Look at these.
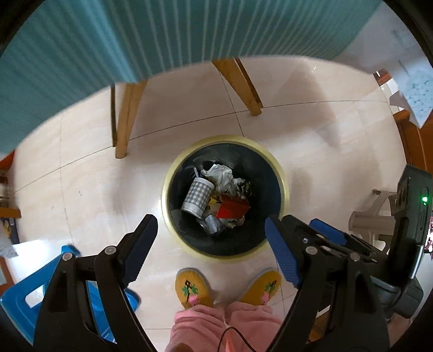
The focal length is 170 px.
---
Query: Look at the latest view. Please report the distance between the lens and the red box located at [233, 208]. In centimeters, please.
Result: 44.0 cm
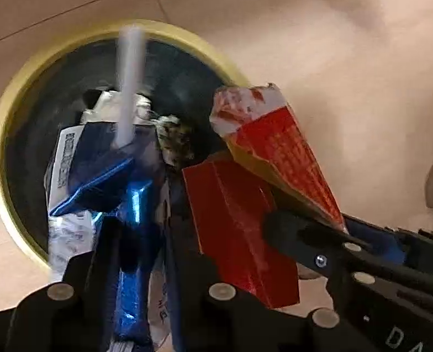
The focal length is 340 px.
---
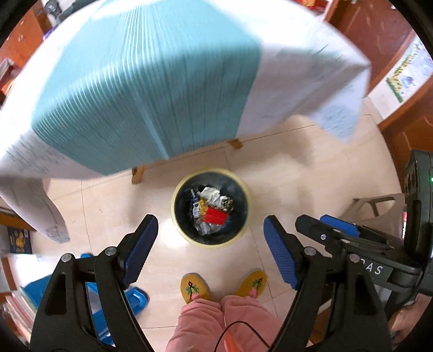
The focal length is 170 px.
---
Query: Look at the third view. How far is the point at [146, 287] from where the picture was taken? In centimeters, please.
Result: 65.9 cm
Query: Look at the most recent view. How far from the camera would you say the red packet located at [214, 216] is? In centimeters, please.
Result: 64.7 cm
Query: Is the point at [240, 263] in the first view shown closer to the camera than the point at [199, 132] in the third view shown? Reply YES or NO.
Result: NO
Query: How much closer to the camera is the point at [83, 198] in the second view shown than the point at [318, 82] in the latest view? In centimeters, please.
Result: 7.2 cm
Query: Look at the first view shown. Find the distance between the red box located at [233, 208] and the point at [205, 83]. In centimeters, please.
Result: 55.1 cm
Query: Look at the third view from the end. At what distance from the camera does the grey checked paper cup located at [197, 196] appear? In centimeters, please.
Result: 44.1 cm
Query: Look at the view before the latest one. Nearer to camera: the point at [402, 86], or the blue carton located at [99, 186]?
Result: the blue carton located at [99, 186]
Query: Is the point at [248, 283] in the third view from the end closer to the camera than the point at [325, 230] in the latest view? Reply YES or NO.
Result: NO
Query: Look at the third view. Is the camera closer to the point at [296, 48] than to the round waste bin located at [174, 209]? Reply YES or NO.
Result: YES
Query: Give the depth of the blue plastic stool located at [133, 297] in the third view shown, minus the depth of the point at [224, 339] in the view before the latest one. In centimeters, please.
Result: 53.9 cm
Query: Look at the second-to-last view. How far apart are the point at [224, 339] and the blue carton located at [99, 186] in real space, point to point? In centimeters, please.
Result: 6.4 cm
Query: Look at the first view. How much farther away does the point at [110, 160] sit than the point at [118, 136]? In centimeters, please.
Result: 15.4 cm
